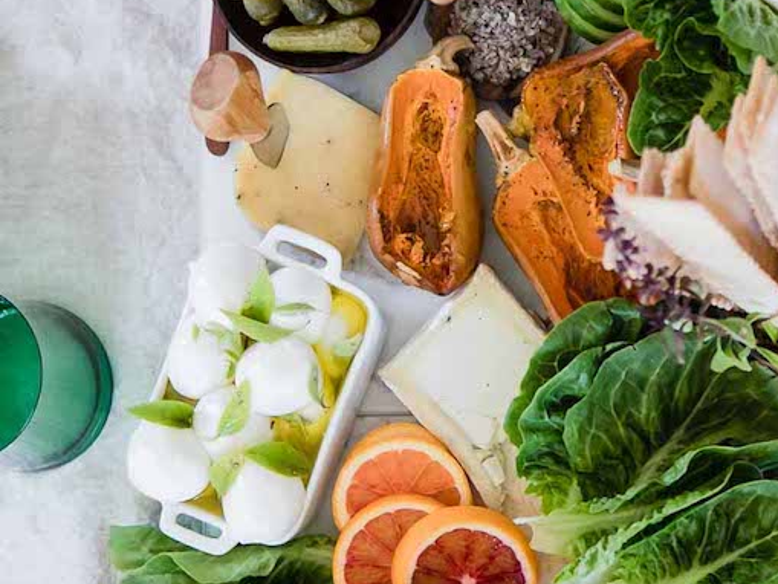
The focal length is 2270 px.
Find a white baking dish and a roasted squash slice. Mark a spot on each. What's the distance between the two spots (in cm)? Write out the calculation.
White baking dish: at (346, 405), depth ~ 114.0 cm
Roasted squash slice: at (430, 176), depth ~ 112.5 cm
Difference across the image ~ 12.1 cm
Depth difference = 114.0 - 112.5 = 1.5 cm
Distance = sqrt(difference across the image**2 + depth difference**2) = sqrt(12.1**2 + 1.5**2) = 12.2 cm
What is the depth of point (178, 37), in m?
1.224
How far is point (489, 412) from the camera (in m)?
1.152
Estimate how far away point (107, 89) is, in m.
1.231
